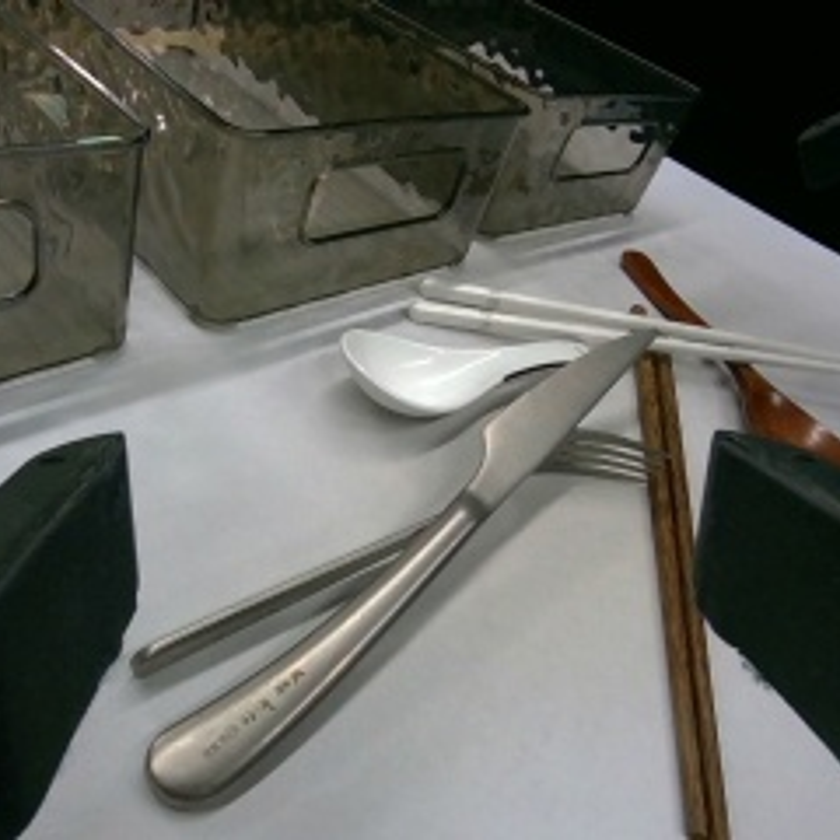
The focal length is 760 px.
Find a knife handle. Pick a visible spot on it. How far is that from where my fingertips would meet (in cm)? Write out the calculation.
Where the fingertips would meet: pixel (420, 471), depth ~ 11.4 cm
Knife handle: pixel (218, 747), depth ~ 16.9 cm
Ahead = object depth - fingertip depth = 16.9 - 11.4 = 5.5 cm
Right of the fingertips ~ -4.0 cm
Down from the fingertips ~ 6.5 cm
Distance = sqrt(ahead**2 + right**2 + down**2) = sqrt(5.5**2 + (-4.0)**2 + 6.5**2) = 9.4 cm
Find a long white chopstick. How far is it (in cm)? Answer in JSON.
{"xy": [435, 313], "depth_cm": 32.0}
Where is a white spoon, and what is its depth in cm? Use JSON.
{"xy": [425, 379], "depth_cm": 27.2}
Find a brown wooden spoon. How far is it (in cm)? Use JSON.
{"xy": [775, 418], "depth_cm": 31.2}
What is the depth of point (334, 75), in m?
0.41
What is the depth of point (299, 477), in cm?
23.7
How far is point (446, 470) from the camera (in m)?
0.26
